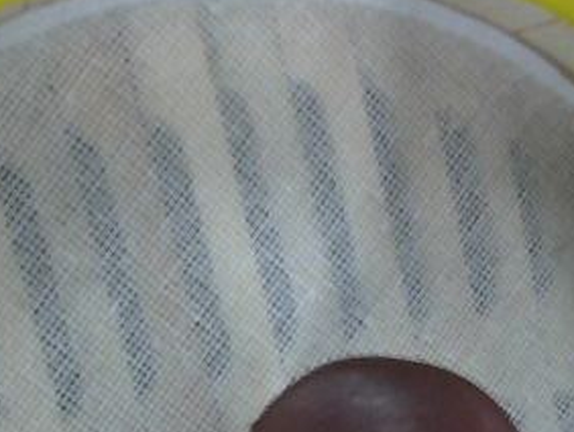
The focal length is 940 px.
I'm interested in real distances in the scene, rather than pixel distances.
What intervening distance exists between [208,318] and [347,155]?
41mm

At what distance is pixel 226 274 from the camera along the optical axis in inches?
7.12

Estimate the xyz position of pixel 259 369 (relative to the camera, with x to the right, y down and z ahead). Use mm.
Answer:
(-5, 30, 183)

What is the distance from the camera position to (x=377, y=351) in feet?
0.617

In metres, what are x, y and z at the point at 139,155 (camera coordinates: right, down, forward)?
(-0.027, -0.011, 0.176)

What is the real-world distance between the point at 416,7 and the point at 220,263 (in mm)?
61

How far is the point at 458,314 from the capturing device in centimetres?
19.2

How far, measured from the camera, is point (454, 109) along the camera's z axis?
0.186 m

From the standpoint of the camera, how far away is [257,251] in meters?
0.182

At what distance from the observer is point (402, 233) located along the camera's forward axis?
18.7 cm

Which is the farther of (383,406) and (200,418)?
(200,418)

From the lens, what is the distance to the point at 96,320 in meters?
0.176

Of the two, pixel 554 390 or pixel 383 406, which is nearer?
pixel 383 406

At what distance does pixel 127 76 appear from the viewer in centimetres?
17.3

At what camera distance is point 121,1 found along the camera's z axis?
0.169 m

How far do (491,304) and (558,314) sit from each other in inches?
0.62

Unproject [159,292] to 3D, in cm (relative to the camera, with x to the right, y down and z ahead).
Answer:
(-2.4, 1.5, 17.9)

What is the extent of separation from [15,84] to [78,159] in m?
0.017

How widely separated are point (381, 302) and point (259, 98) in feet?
0.153

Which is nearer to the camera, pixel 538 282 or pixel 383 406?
pixel 383 406

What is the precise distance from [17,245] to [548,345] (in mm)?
109
